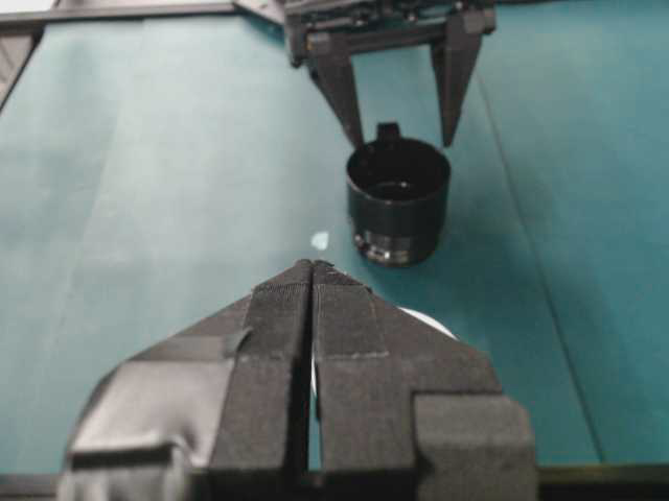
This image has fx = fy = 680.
Which is the more faraway one, the spot at pixel (646, 313) or the spot at pixel (52, 118)? Answer in a sentence. Between the spot at pixel (646, 313) and the spot at pixel (52, 118), the more distant from the lens is the spot at pixel (52, 118).
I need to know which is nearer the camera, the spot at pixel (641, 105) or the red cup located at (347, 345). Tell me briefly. This photo doesn't show any red cup.
Any cup in view? Reply YES or NO. YES
